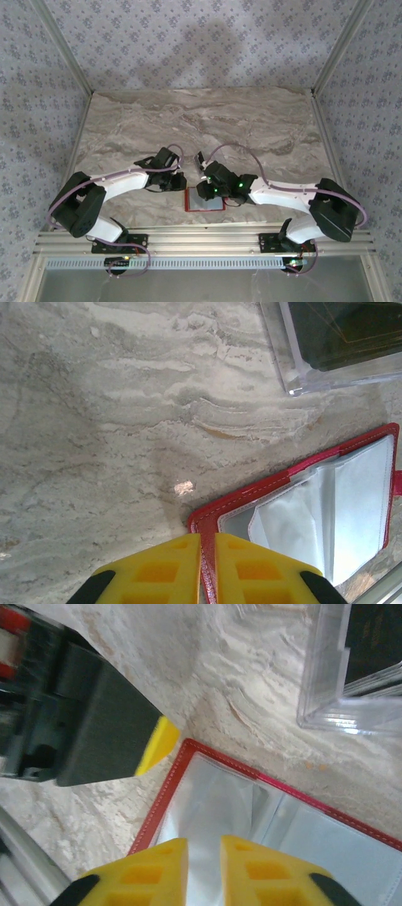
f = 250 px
- left or right from the fingertips to the holder @ (188, 793): Left.
- the holder @ (188, 793) depth along approach from the gripper tips: 8 centimetres.
